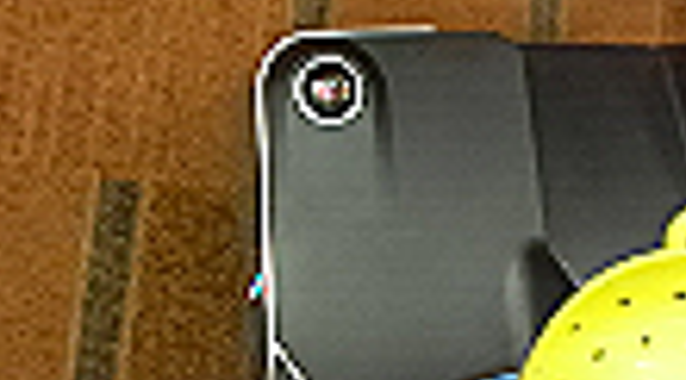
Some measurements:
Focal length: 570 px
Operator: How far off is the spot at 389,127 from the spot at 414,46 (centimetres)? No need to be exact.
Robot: I'd say 7 centimetres.
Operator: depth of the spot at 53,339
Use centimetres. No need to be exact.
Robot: Depth: 68 centimetres.
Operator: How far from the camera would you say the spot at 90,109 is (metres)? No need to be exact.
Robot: 0.71 metres from the camera.
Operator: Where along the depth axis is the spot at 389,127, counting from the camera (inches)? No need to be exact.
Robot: Around 18 inches.
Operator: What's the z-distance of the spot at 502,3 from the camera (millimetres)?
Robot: It's 787 millimetres away.
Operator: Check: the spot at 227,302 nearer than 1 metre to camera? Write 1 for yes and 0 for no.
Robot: 1
